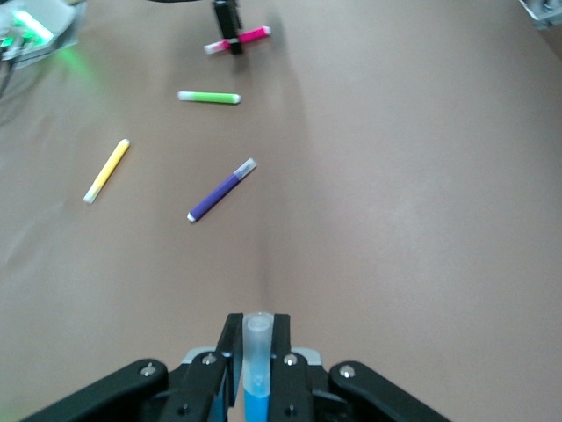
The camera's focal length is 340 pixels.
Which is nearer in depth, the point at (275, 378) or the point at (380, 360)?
the point at (275, 378)
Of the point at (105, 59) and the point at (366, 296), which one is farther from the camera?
the point at (105, 59)
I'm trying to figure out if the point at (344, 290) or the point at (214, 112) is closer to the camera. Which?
the point at (344, 290)
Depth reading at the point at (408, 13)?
56.2 centimeters
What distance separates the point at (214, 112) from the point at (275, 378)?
56.4 centimeters
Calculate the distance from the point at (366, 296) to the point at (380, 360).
7.1 centimeters
